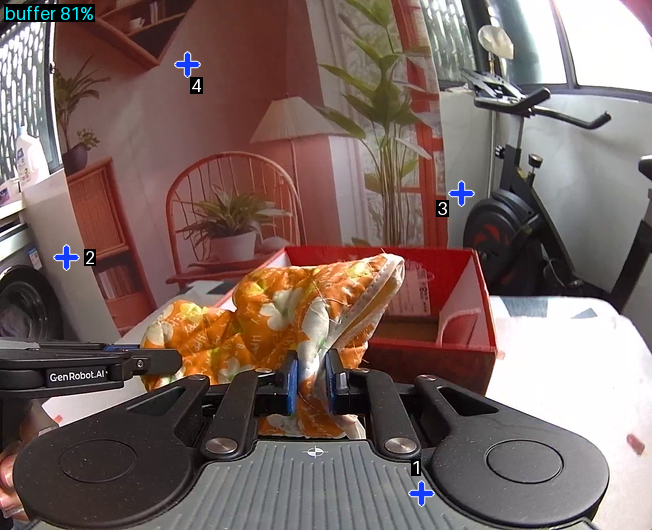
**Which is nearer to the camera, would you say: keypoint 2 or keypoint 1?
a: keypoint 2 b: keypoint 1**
b

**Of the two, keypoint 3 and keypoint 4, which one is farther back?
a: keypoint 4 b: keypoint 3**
b

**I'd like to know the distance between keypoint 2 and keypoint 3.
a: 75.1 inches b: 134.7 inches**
a

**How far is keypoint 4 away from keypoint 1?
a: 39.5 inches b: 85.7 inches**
a

